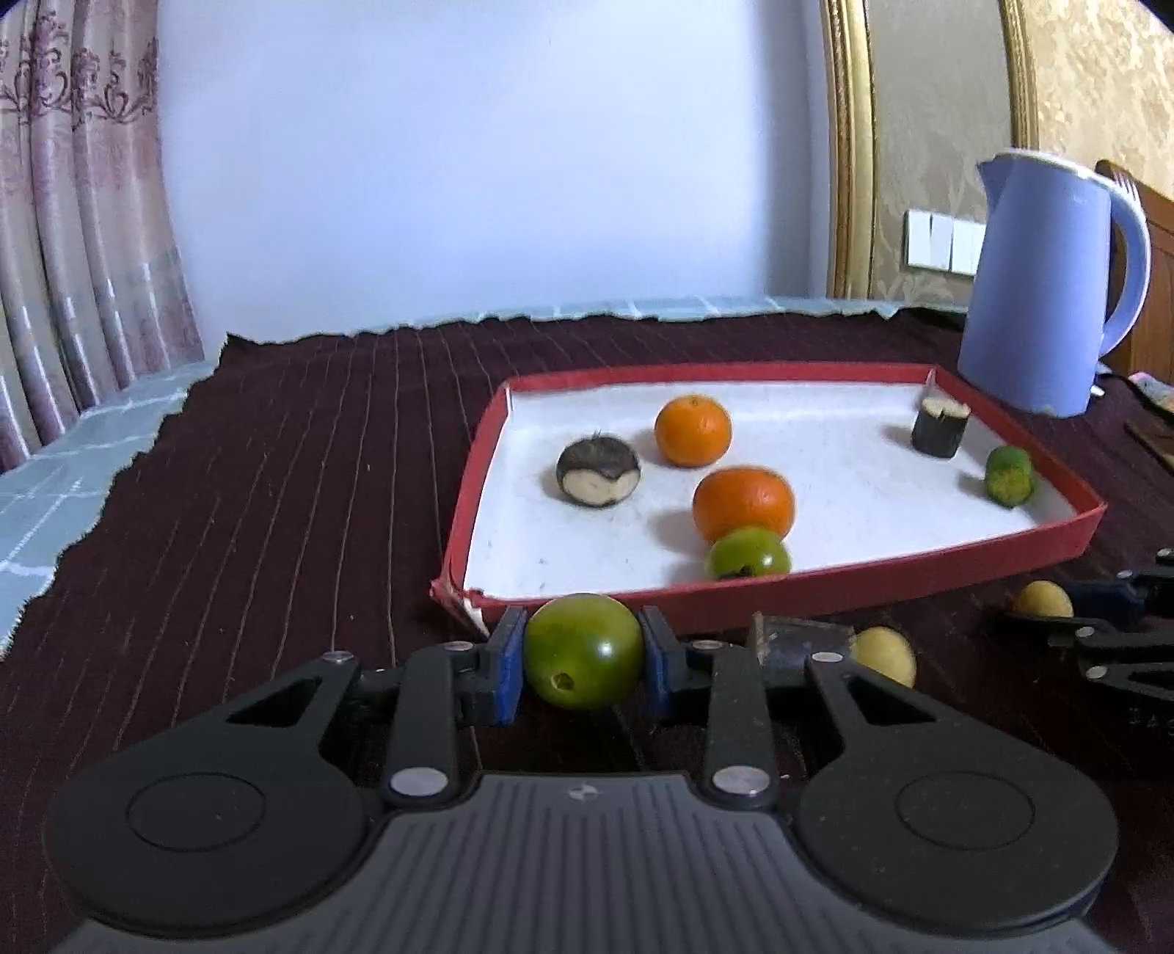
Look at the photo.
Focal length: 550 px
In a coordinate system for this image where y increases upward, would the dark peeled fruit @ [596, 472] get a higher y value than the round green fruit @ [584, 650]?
Yes.
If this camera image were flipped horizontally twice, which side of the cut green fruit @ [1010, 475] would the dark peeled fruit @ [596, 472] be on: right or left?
Left.
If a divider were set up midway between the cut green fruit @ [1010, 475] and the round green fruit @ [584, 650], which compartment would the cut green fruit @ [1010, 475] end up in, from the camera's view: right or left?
Right.
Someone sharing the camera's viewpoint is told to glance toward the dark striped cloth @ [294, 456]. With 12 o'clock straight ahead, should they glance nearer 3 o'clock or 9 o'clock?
9 o'clock.
